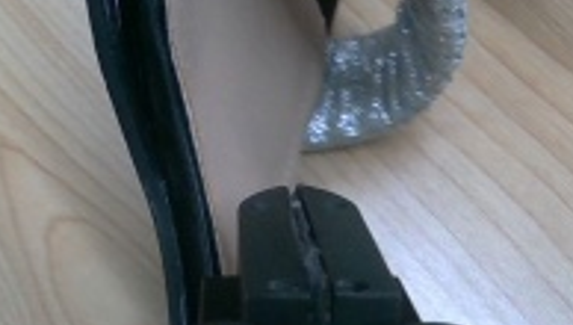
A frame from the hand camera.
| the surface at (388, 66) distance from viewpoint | 6.8 inches |
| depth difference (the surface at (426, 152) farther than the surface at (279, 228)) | 3.0 inches |
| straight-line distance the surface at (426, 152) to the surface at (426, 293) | 1.5 inches |
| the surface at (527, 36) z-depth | 7.3 inches |
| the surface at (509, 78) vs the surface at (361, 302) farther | the surface at (509, 78) |
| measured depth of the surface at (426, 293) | 6.3 inches |
